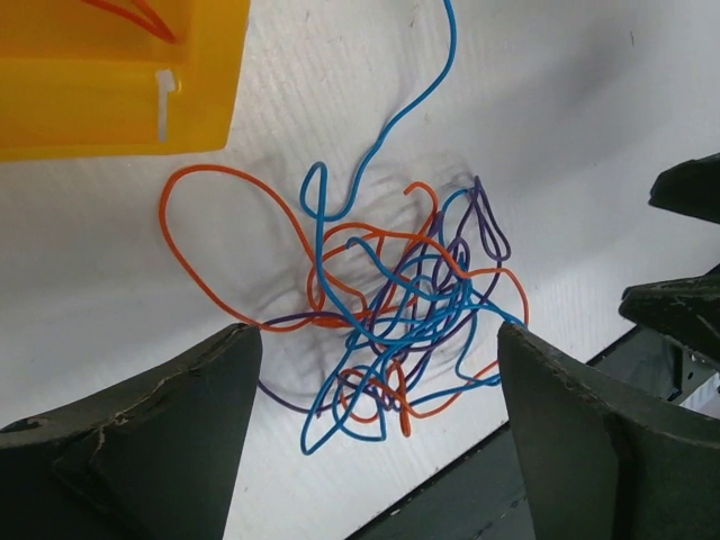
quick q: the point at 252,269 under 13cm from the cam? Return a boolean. False
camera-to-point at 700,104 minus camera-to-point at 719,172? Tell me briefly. Just about 7.8cm.
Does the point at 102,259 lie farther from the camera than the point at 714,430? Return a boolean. True
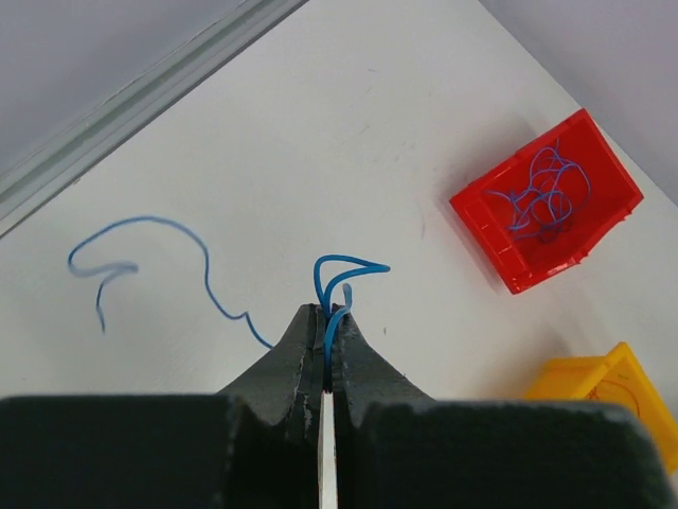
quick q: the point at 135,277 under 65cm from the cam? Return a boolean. True
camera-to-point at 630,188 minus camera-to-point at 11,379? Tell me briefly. Just about 15.6cm.
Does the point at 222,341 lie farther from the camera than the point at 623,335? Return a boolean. False
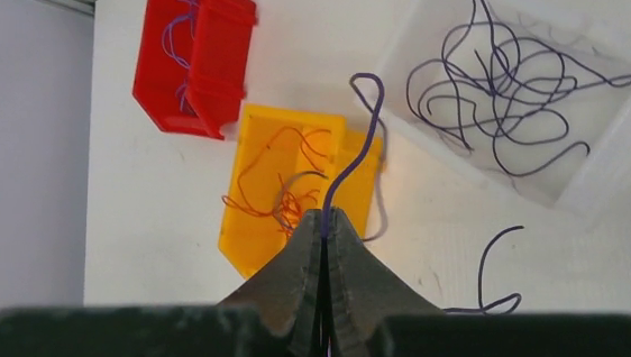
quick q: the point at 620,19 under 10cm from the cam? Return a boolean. False
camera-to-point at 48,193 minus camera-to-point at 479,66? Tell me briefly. Just about 42.6cm.
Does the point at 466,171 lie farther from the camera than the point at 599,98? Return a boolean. True
